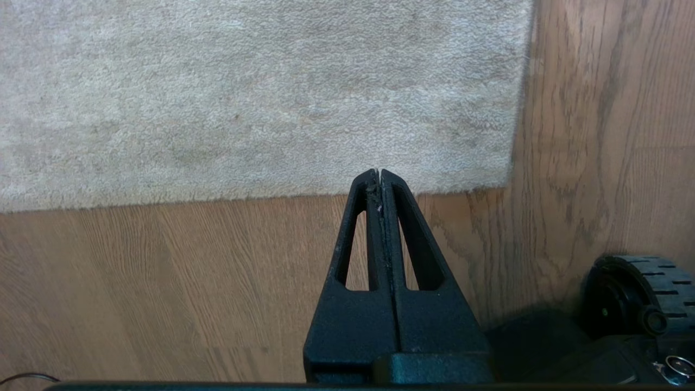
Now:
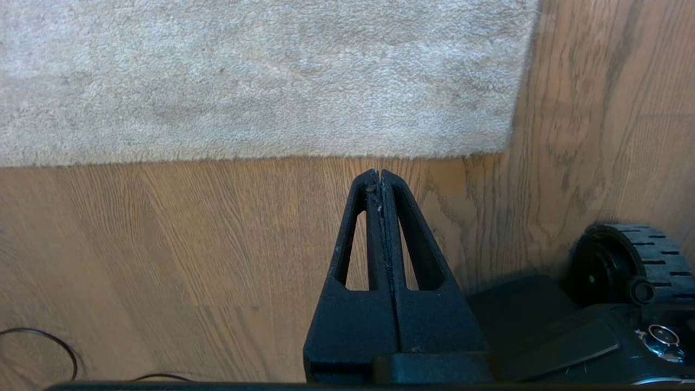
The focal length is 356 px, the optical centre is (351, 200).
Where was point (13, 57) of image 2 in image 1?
[51, 110]
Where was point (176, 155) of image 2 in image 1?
[191, 196]
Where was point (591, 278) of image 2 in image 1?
[604, 311]
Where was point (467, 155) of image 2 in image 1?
[470, 190]
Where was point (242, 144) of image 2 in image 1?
[255, 184]
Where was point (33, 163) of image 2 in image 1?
[59, 206]
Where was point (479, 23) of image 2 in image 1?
[472, 68]
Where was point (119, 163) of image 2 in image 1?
[138, 204]
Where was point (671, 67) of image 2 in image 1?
[659, 103]
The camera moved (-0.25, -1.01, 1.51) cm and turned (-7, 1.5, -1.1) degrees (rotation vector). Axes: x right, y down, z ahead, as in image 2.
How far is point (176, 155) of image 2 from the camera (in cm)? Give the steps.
Same point in image 1: (191, 196)
Lens distortion: small
Without the rotation = (191, 196) rotated by (7, -1.5, 1.1) degrees = (179, 149)
Parallax in y = 149 − 155 = -6 px, too small to triangulate
Depth by eye ≈ 46.0 cm
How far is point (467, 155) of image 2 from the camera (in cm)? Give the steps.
Same point in image 1: (470, 190)
Lens distortion: small
Without the rotation = (470, 190) rotated by (7, -1.5, 1.1) degrees = (461, 149)
Parallax in x = 461 − 467 = -6 px, too small to triangulate
Depth by eye ≈ 44.1 cm
